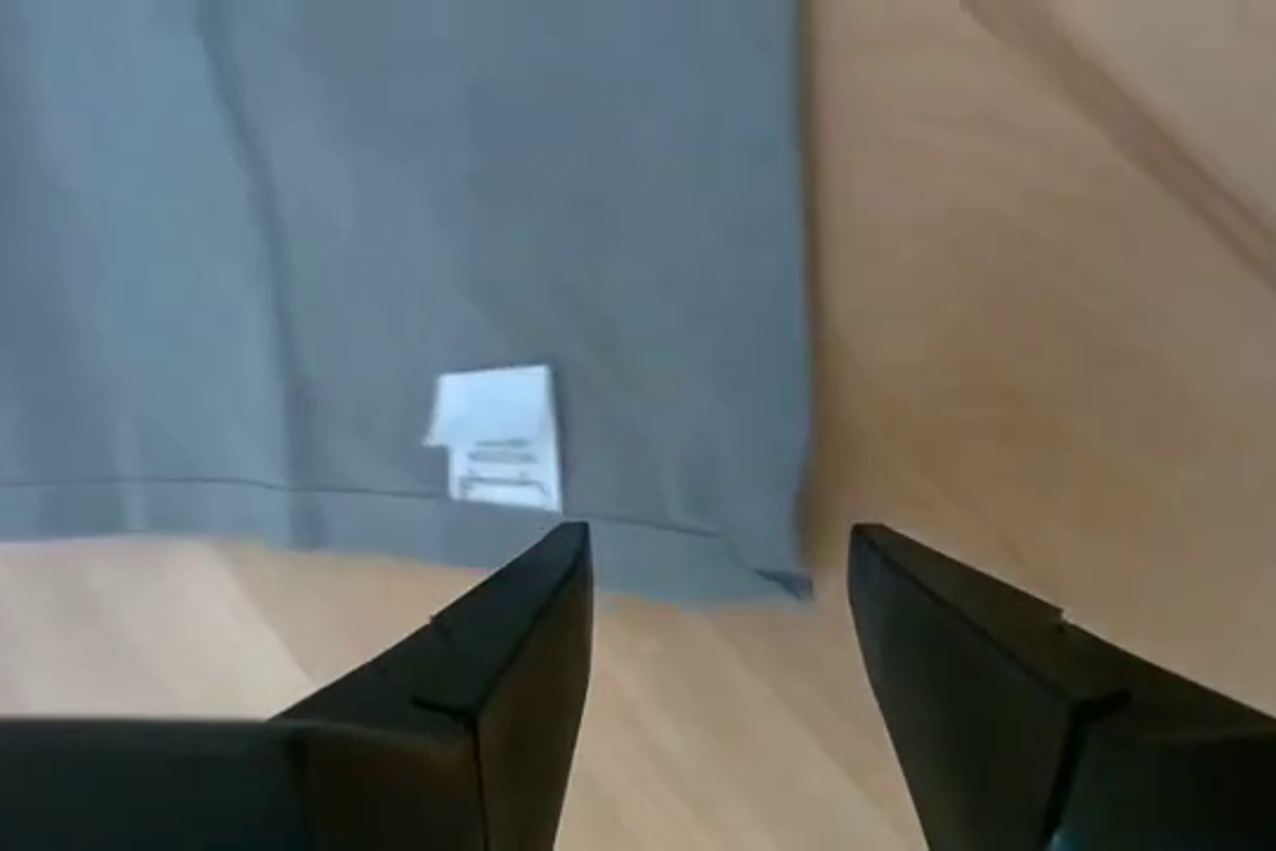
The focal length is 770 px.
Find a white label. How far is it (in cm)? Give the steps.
Pixel: (497, 438)
Edges: (486, 370), (496, 504)
Size in pixels = sqrt((496 - 486)^2 + (504 - 370)^2) = 134 px
Real size: about 2.6 cm
Distance from the camera = focal length * real size / size in pixels = 770 * 2.6 / 134 = 14.9 cm
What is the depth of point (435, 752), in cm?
5.0
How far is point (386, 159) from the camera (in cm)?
14.3
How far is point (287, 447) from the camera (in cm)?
16.5
